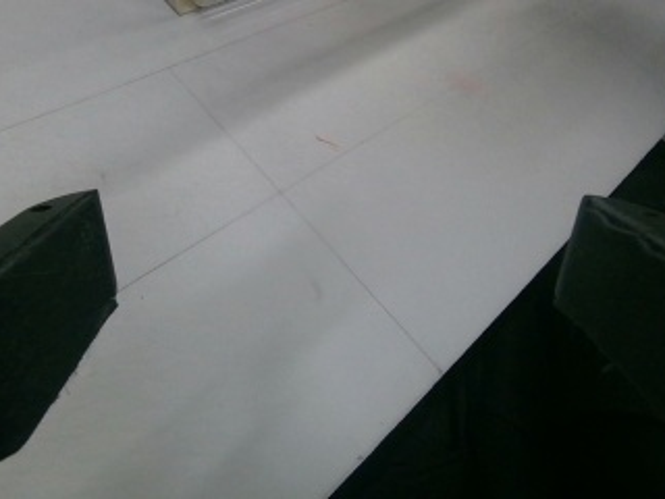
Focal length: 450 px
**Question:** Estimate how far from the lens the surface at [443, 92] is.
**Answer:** 27.7 centimetres

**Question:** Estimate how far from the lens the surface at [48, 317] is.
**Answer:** 6.8 centimetres

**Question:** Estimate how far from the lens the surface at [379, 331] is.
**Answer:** 19.3 centimetres

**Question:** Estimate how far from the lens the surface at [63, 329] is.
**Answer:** 7.1 centimetres

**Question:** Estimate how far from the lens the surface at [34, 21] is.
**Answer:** 21.8 centimetres

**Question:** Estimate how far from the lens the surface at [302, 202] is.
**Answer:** 21.2 centimetres

